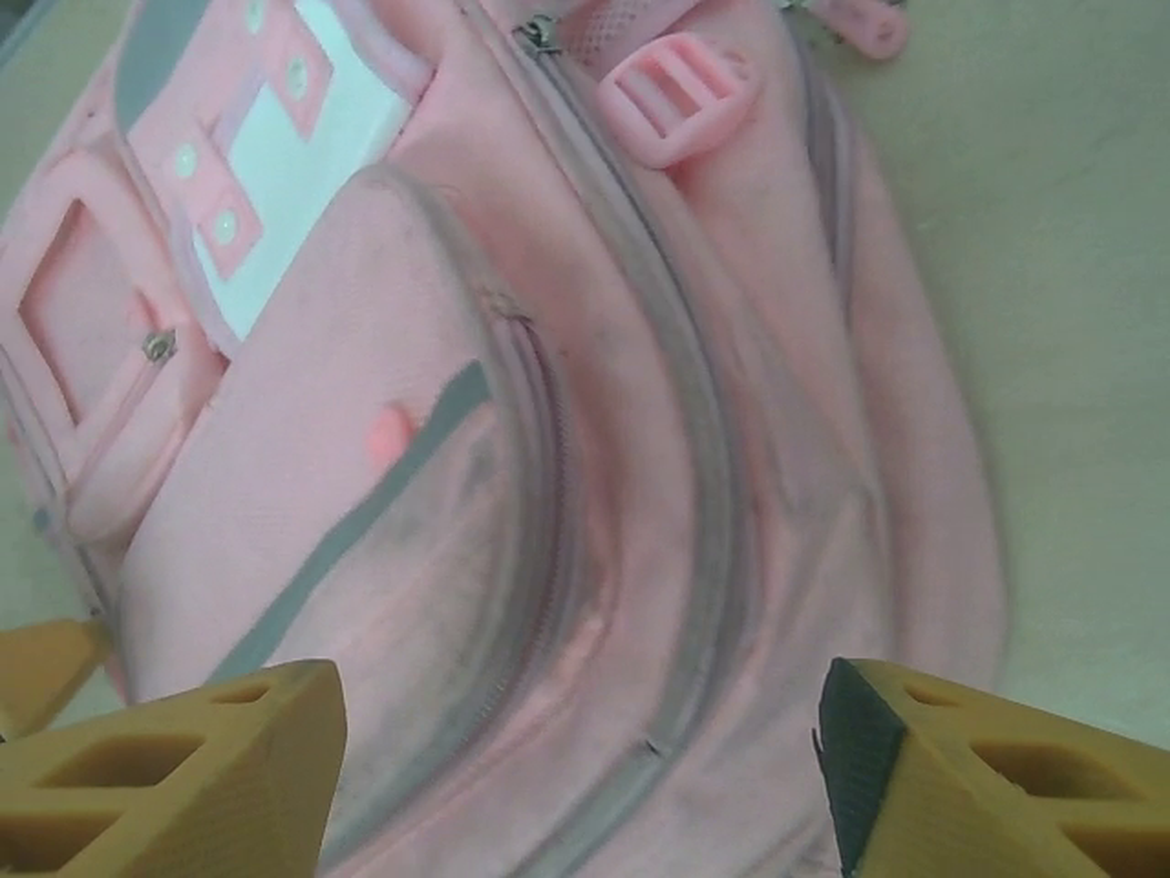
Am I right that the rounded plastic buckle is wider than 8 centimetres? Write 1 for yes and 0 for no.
0

